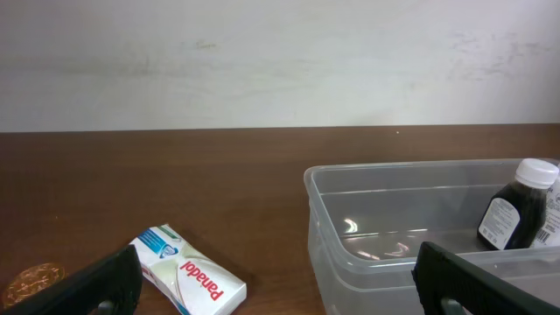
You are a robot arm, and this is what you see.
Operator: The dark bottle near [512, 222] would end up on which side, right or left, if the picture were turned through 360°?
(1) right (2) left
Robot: (1) right
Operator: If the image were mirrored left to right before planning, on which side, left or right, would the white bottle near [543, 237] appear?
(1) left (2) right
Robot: (1) left
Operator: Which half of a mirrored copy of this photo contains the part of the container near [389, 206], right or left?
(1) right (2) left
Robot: (2) left
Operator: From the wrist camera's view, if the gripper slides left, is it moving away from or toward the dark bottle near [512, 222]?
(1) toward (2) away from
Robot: (2) away from
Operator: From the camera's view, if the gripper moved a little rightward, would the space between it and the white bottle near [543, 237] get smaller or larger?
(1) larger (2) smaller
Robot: (2) smaller
